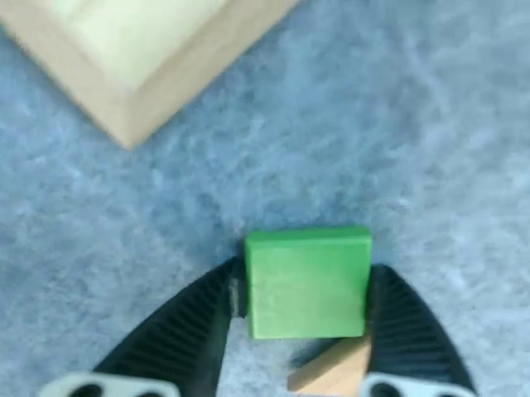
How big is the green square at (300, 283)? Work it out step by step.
Physical span: about 3.2 cm
Edge pixels: (249, 285), (368, 281)
Apparent span = sqrt((368 - 249)^2 + (285 - 281)^2) = 119 px
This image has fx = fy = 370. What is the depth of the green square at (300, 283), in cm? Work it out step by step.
Depth = focal length * physical span / apparent span = 370 * 3.2 / 119 = 9.9 cm
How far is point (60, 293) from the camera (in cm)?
11.6
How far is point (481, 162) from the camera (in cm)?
9.2
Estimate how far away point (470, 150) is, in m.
0.091
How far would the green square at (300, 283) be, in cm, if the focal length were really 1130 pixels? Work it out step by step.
Depth = focal length * physical span / apparent span = 1130 * 3.2 / 119 = 30.4 cm
